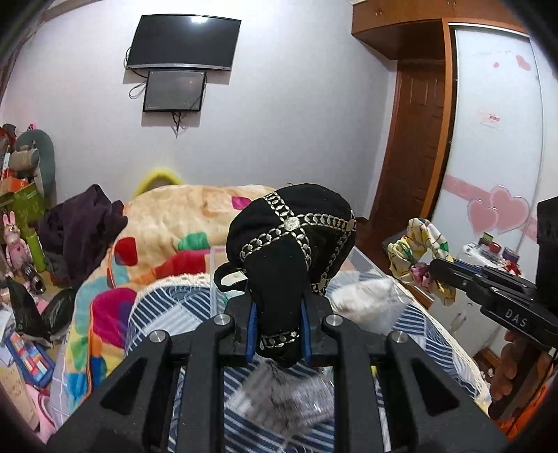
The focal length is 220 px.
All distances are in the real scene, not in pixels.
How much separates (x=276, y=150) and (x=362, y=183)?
1124 millimetres

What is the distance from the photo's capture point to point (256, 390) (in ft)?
0.60

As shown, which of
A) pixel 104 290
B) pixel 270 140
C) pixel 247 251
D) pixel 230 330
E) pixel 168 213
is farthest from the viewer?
pixel 270 140

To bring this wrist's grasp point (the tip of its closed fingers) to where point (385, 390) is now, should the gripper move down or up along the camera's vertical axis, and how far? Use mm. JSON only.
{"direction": "down", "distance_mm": 27}

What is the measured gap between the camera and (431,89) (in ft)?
4.51

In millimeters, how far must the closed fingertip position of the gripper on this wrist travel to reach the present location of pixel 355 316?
150

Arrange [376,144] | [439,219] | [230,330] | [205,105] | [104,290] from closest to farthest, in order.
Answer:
[230,330], [104,290], [439,219], [205,105], [376,144]

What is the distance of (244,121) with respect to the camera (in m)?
1.41

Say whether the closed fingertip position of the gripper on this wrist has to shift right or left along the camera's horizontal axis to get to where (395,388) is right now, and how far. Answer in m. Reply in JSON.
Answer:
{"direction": "right", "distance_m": 0.040}

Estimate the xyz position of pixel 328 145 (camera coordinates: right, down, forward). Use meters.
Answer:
(0.442, -0.725, 1.809)

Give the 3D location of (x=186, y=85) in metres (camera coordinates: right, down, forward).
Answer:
(-0.586, -0.884, 1.056)

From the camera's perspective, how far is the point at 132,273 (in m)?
0.48

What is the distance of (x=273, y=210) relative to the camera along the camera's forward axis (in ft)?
0.38

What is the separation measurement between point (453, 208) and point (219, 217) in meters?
1.30

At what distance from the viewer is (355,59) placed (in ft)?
4.95

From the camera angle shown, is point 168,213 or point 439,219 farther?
point 439,219

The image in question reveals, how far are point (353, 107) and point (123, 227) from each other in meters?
2.03

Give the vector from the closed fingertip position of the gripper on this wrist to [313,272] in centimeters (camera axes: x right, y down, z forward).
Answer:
(2.1, -0.6, -0.2)

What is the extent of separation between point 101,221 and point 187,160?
0.97 metres

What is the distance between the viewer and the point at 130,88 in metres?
0.93

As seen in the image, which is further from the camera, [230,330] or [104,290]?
[104,290]

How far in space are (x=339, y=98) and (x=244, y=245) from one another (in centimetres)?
199.9

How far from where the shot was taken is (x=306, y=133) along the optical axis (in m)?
1.67

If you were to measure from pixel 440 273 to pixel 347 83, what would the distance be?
205.5cm

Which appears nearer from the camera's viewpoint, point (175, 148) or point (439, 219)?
point (439, 219)

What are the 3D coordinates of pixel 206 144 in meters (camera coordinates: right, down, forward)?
(-0.509, -0.563, 1.364)

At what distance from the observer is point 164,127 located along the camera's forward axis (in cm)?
117.4
